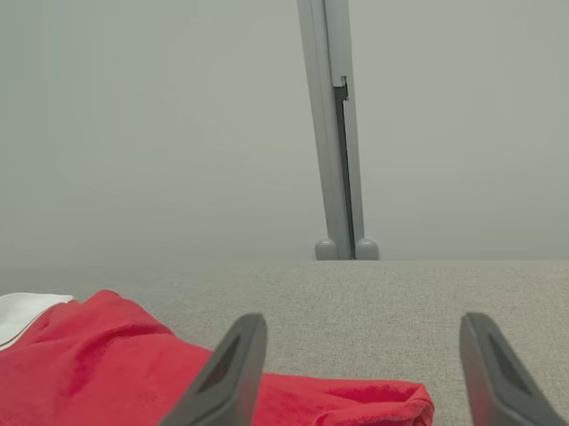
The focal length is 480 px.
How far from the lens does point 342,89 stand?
0.744 m

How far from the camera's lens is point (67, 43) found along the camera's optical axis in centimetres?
83.1

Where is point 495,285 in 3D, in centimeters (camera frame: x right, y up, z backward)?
(18.9, -6.4, -40.8)

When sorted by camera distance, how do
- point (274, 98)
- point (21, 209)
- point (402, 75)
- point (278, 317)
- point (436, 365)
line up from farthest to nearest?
point (21, 209) → point (274, 98) → point (402, 75) → point (278, 317) → point (436, 365)

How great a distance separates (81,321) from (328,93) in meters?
0.523

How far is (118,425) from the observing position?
0.266 metres

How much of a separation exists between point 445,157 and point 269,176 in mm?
291

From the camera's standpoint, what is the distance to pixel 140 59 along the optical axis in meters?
0.810

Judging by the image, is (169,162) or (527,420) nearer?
(527,420)

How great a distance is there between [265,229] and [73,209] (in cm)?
36.8

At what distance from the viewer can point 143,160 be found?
0.883 meters

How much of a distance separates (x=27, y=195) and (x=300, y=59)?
58.5cm

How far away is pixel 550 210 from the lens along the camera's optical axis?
2.340 feet

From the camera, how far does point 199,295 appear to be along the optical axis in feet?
1.516

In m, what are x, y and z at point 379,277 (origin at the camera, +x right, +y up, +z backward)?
(0.091, -0.062, -0.453)

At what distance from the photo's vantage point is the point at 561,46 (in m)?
0.628

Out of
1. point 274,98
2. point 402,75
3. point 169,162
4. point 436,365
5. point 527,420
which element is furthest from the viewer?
point 169,162

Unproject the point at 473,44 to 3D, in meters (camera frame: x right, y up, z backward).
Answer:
(0.256, 0.230, -0.660)

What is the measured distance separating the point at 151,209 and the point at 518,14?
0.670 meters

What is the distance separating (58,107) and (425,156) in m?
0.609

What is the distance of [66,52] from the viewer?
837 mm

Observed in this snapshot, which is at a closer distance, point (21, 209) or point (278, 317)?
point (278, 317)

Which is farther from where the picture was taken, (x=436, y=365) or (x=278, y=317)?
(x=278, y=317)
